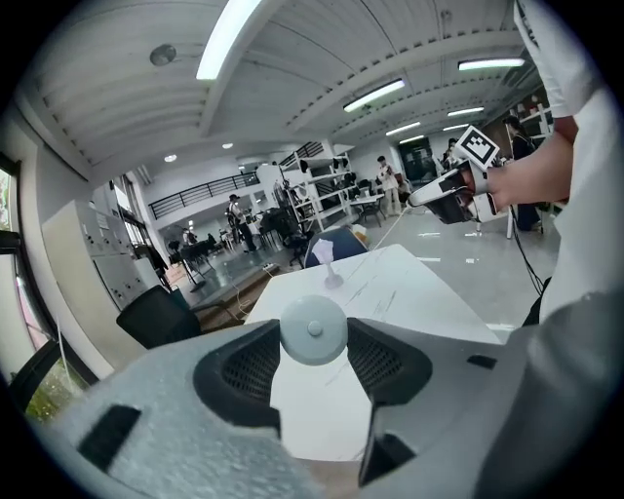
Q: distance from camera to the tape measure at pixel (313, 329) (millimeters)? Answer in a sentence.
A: The camera is separated from the tape measure at pixel (313, 329) by 90 mm.
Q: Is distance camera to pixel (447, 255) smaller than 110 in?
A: yes
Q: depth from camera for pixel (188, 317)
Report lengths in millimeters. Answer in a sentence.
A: From where the picture was taken, pixel (188, 317) is about 885 mm away.
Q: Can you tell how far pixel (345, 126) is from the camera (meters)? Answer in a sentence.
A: From the lens, pixel (345, 126) is about 3.601 m away.
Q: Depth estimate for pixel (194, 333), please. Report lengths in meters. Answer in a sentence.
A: From where the picture was taken, pixel (194, 333) is about 0.855 m away.
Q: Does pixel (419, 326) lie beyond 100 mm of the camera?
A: yes
